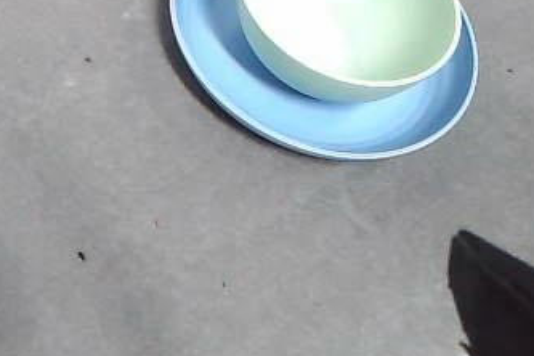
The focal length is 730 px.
**Turning the picture 90 degrees clockwise into portrait, which half would hold the blue plate at column 401, row 124, the bottom or top?**
bottom

**If the left half of the photo were blacked out, could you still see the part of the blue plate at column 401, row 124?**
yes

